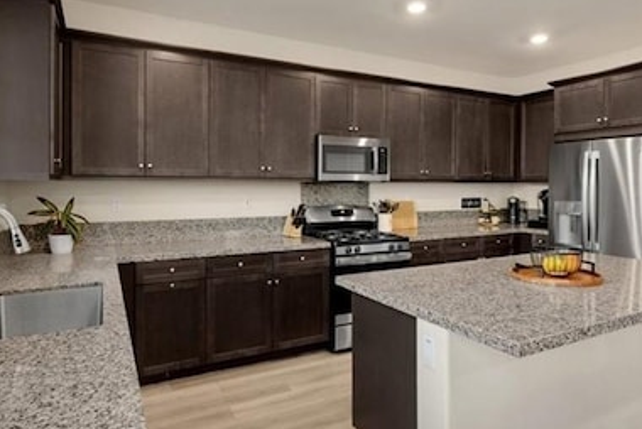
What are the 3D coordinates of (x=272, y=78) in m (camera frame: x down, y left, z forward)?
(-1.11, 0.38, 3.75)

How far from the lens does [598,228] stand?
369 centimetres

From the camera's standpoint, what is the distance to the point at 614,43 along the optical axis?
4.02 m

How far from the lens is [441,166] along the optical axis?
4.64m

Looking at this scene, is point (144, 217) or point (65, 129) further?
point (144, 217)

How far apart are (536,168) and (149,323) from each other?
405cm

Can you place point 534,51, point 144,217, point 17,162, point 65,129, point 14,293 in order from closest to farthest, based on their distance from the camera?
point 14,293, point 17,162, point 65,129, point 144,217, point 534,51

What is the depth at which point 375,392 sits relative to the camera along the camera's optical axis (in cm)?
211

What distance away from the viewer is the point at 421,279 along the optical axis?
2.04m

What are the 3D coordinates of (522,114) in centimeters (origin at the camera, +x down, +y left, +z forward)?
(-113, -226, 504)

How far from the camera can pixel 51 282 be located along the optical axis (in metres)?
2.09

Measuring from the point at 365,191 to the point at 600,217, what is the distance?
2025mm

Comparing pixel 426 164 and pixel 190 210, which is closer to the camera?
pixel 190 210

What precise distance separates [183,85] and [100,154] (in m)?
0.77

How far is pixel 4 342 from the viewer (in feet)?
4.47

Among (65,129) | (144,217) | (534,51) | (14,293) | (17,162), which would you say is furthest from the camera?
(534,51)

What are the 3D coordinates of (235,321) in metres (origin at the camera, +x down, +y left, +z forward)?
(0.75, 0.60, 3.35)

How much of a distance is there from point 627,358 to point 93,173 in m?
3.32

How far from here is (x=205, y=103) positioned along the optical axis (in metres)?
3.53

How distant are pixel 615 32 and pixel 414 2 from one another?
1897mm

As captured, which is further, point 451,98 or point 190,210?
point 451,98

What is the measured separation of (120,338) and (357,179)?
9.54ft

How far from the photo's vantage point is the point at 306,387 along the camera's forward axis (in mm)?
3065
